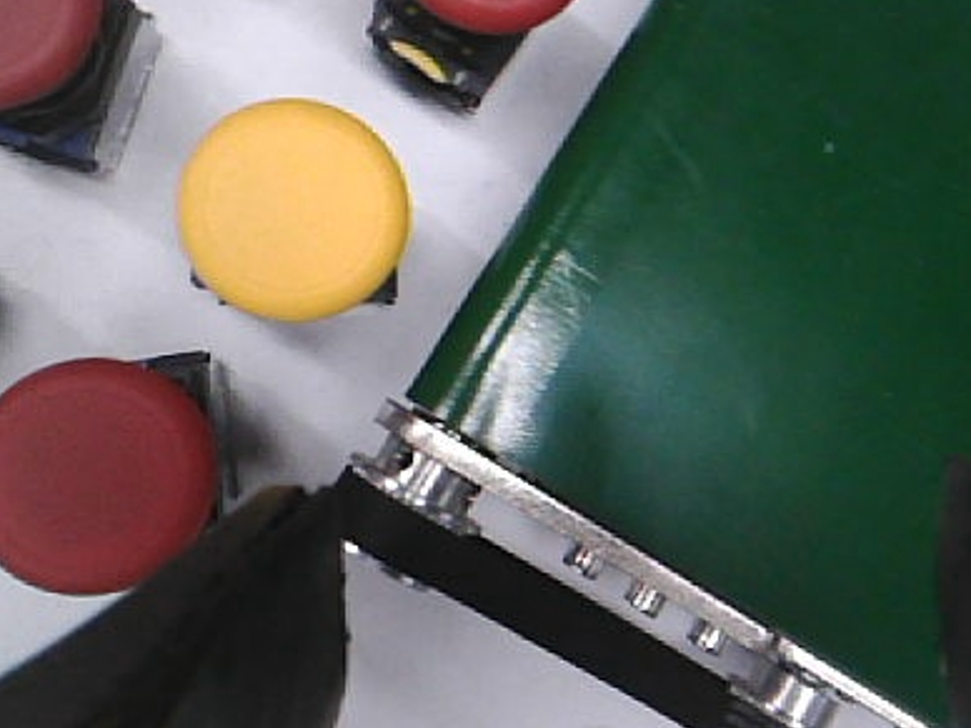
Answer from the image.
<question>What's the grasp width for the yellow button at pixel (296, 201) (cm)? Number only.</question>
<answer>3.8</answer>
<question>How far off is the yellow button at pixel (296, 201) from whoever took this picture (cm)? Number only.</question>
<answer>21.1</answer>
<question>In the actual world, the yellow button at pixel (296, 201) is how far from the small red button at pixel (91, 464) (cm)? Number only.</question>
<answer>5.4</answer>
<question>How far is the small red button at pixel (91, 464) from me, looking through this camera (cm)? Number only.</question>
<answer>20.1</answer>
